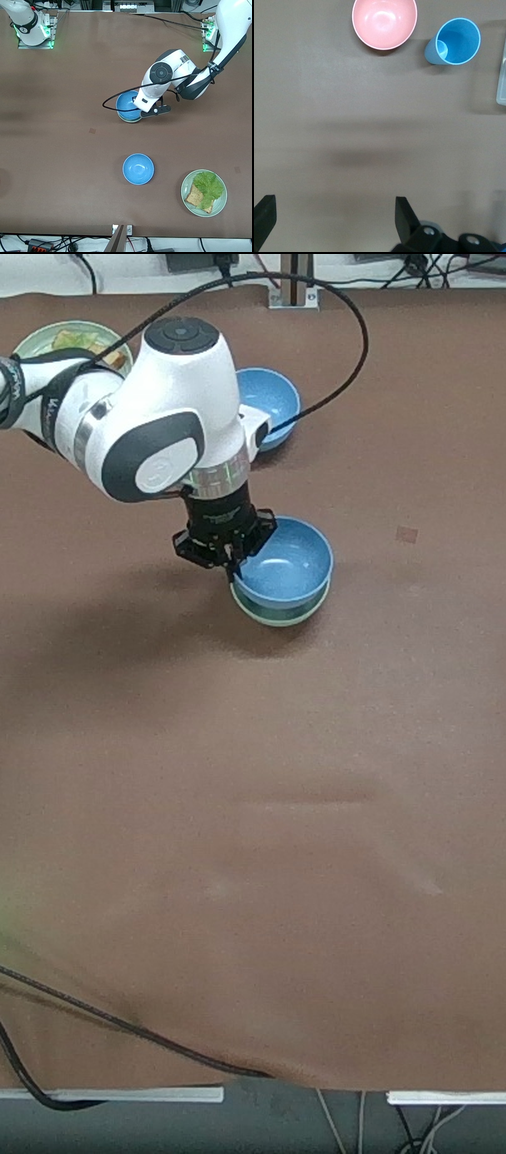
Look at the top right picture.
**Relative to the gripper's current aim, how far over and up or down is the pink bowl @ column 385, row 22? Answer in a sentence.**
Jog 9.1 centimetres to the right and 26.1 centimetres up.

**How far should the end effector advance along its axis to be level with the pink bowl @ column 385, row 22? Tell me briefly.**
32.7 centimetres from the fingertips.

